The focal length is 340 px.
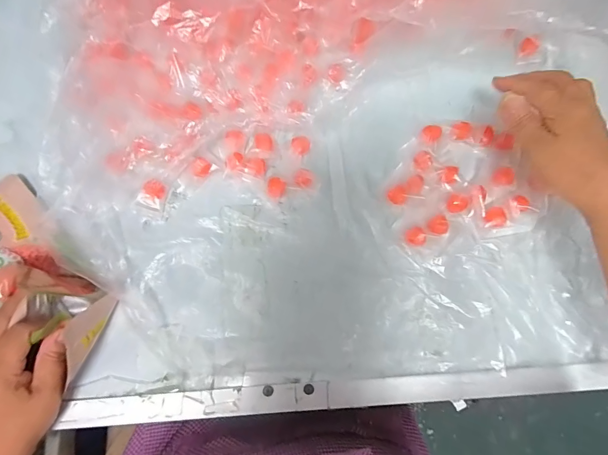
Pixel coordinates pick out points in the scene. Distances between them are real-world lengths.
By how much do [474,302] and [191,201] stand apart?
1.029 feet

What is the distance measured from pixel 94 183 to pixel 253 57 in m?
0.215

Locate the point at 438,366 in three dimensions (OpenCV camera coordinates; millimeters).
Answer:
(129, 134, 322)

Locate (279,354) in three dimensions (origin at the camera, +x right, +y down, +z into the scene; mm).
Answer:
(-25, 125, 333)

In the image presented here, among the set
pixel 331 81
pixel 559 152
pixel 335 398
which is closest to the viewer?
pixel 559 152

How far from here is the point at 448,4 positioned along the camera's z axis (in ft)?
1.231

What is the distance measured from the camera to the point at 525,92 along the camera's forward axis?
305mm

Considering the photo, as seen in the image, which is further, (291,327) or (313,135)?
(313,135)

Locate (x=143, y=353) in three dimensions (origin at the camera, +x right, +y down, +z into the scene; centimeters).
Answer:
(-15.8, 12.5, 33.3)

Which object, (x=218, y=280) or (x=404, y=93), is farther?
(x=404, y=93)

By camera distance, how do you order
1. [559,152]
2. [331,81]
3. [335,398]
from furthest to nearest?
1. [331,81]
2. [335,398]
3. [559,152]

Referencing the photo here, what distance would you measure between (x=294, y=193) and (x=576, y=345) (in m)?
0.314

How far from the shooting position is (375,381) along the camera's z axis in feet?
1.075

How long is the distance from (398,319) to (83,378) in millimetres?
315

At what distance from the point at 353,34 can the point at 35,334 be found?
43.1 cm

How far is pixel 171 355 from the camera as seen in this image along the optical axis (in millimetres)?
332

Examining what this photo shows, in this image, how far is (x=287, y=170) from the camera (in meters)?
0.374

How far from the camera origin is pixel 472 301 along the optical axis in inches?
13.37

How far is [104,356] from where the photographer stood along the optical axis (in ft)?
1.092

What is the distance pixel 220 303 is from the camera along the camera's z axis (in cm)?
34.2

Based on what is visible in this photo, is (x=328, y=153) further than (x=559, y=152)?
Yes

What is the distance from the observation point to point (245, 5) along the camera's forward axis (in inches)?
14.82

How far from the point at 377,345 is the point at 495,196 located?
0.202m
